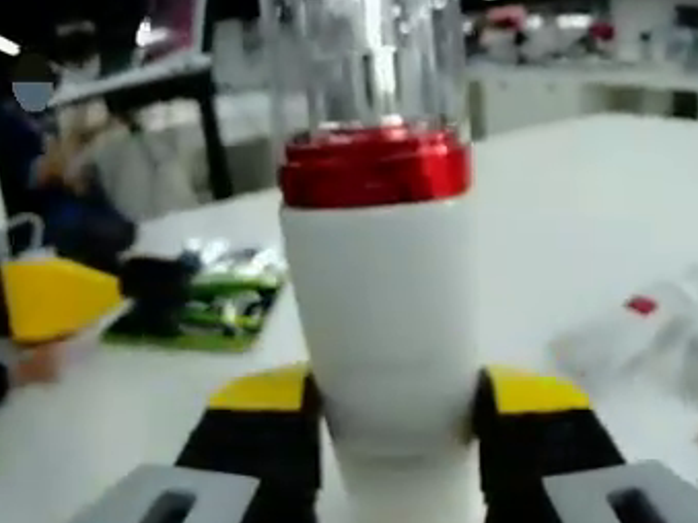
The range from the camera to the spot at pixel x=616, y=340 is 170 mm.
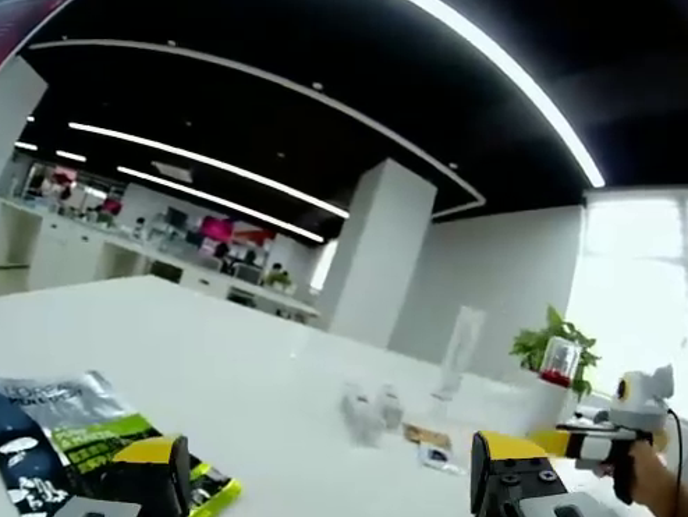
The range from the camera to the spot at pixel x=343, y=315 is 2983 mm.
